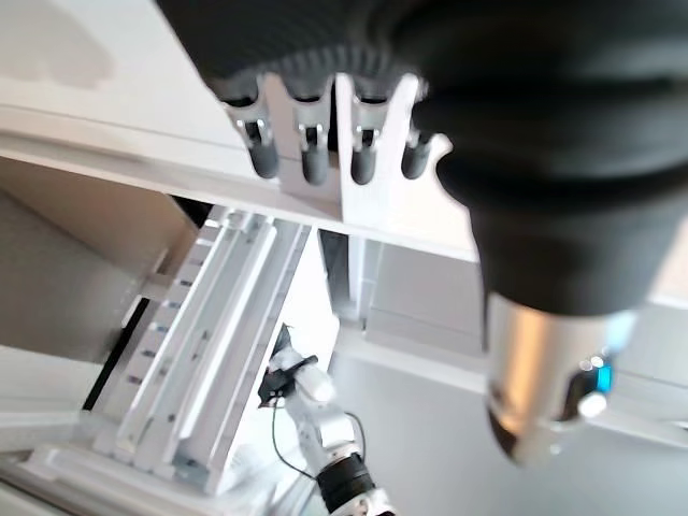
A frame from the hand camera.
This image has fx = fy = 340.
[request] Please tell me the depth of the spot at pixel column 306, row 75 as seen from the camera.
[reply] 7.9 centimeters
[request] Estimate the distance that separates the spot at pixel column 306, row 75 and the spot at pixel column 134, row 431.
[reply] 40.5 centimeters
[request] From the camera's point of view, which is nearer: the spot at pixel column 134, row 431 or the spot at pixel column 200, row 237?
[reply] the spot at pixel column 134, row 431
